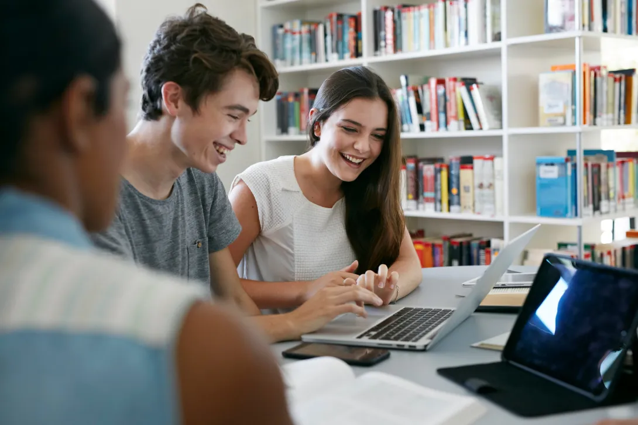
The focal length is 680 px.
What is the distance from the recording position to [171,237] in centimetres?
150

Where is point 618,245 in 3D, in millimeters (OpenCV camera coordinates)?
(1452, 161, 3270)

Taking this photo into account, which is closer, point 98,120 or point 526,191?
point 98,120

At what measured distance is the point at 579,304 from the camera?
1.04 meters

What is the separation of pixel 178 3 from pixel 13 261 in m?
3.86

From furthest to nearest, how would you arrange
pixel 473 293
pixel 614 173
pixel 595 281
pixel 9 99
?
pixel 614 173 > pixel 473 293 > pixel 595 281 > pixel 9 99

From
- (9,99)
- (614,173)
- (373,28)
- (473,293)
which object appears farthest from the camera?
(373,28)

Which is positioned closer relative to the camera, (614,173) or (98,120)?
(98,120)

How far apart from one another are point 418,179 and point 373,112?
178cm

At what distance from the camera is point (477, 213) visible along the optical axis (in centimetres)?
346

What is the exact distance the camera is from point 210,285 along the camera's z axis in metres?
1.71

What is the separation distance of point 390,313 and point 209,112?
1.99 ft

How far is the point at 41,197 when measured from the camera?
1.40 feet

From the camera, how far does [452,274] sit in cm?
204

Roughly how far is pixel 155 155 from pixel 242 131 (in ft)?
0.65

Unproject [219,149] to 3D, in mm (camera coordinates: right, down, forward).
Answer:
(-216, -137, 1465)

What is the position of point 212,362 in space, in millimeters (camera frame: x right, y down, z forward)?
(-64, 89, 402)

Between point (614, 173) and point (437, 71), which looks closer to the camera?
point (614, 173)

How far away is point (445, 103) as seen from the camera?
139 inches

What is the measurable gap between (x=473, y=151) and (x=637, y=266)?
1.03m

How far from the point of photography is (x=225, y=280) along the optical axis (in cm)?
169

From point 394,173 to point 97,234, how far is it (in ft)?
3.48

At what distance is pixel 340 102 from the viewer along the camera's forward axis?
197 centimetres
